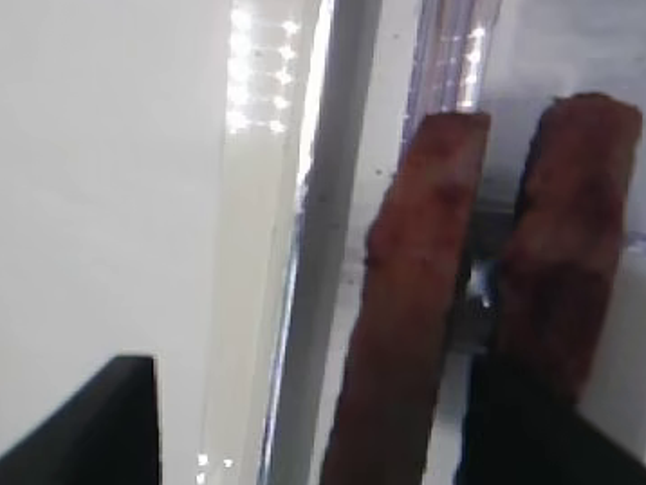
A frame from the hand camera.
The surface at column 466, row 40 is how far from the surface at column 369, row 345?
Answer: 100 mm
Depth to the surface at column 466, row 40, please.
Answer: 201 mm
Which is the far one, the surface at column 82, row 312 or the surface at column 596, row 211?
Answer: the surface at column 82, row 312
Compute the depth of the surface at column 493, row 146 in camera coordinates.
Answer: 206 mm
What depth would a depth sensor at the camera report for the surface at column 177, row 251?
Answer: 224 mm
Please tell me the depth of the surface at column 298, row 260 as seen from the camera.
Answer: 219 mm
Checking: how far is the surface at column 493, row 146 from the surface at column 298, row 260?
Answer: 55 mm
